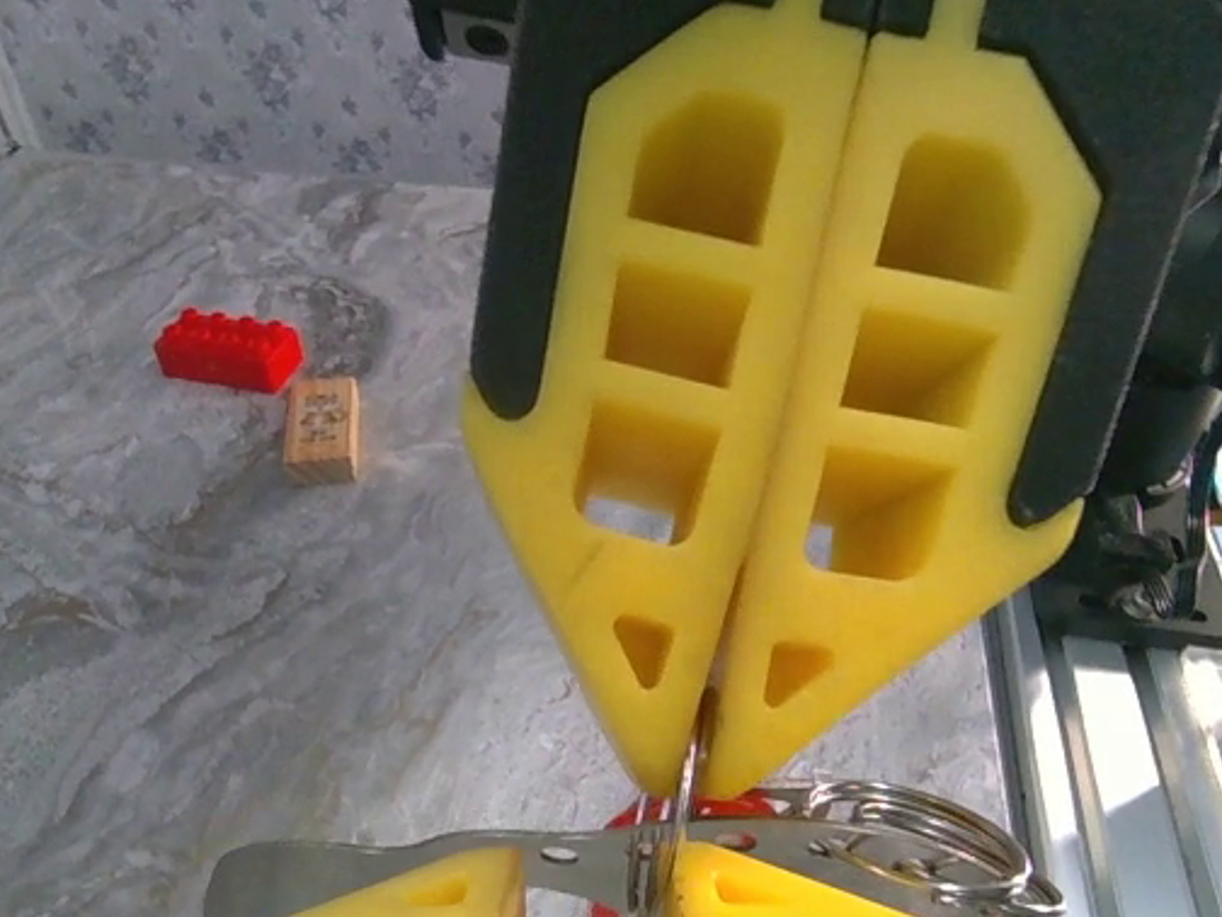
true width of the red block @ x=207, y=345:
3 cm
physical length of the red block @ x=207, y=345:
7 cm
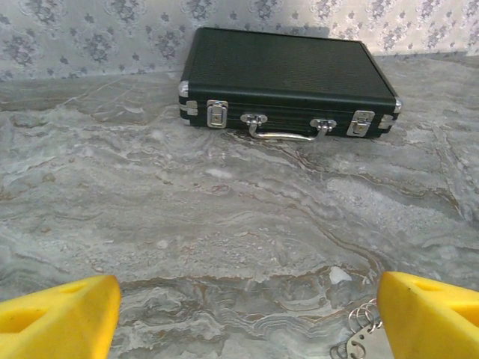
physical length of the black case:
29 cm
